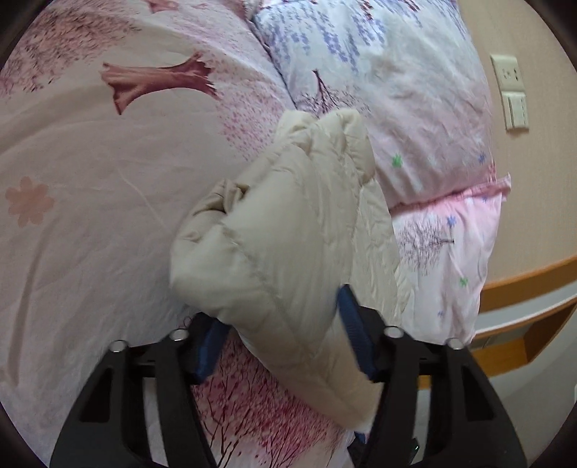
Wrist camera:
Query: What depth does the camera see the point at (289, 334) at? No need to be exact.
Result: 95 mm
Query: Range to the point at (228, 76)? No need to be exact.
Result: 159 mm
Query: How distant is the point at (323, 238) from the point at (215, 403)? No need to be exact.
Result: 120 mm
Query: Estimate how far the point at (289, 334) lies from the point at (431, 217) in the physical scene. No need to be exact.
Result: 404 mm
Query: Please compare the point at (215, 403) and the point at (431, 217) and say which is nearer to the camera.
Result: the point at (215, 403)
